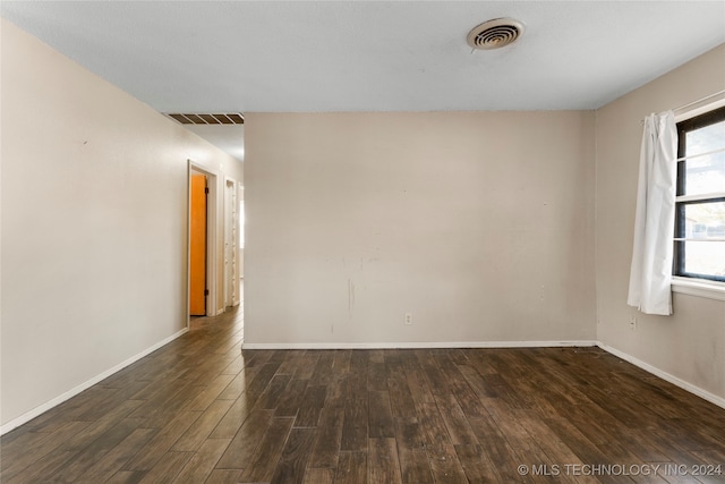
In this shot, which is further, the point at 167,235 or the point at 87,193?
the point at 167,235

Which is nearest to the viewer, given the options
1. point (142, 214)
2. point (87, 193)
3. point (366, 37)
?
point (366, 37)

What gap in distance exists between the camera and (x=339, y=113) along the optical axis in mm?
3785

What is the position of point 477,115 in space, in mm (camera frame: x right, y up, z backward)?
(1243, 1371, -3789)

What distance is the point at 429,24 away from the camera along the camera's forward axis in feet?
7.20

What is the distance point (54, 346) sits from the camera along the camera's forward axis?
252cm

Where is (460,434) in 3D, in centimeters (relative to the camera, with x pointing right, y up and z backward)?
(60, -117, -214)

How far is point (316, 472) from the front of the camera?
1.80 m

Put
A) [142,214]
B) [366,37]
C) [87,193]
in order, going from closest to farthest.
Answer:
[366,37] < [87,193] < [142,214]

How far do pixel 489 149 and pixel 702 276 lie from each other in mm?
2088

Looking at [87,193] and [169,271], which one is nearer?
[87,193]

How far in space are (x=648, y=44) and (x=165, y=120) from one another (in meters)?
4.45

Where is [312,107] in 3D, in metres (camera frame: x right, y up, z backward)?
(-0.52, 1.40, -3.63)

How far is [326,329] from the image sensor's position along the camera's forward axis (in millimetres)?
3785

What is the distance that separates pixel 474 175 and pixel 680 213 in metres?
1.75

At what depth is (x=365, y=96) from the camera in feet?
11.0

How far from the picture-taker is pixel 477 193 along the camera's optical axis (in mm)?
3797

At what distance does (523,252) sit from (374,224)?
1.65 meters

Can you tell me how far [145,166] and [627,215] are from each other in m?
4.78

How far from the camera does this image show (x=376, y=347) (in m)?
3.77

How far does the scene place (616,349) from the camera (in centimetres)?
351

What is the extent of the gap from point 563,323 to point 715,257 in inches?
57.8

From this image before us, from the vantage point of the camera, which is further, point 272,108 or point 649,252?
point 272,108
